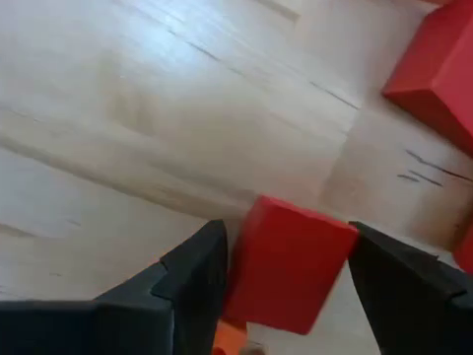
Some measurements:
(1) Robot, how far are your fingertips from the red block at pixel (295, 245)? Measure in millimetres. Leave out the unit.
Solution: 20
